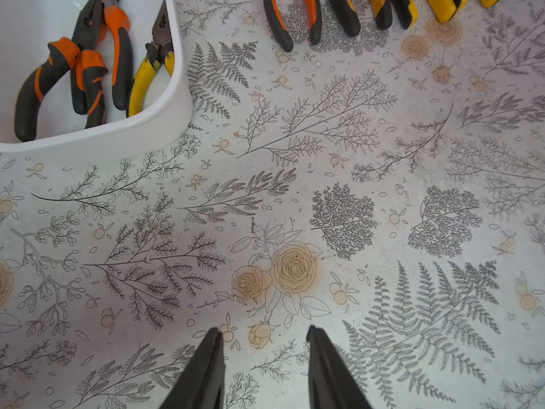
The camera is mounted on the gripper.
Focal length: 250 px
1. In a list sorted by decreasing x-coordinate, would an object exactly at the image centre come after or before the orange-and-black handle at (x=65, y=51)?
Before
2. Could the gripper sweep through the whole right half of the photo and hit the orange-and-black handle?
No
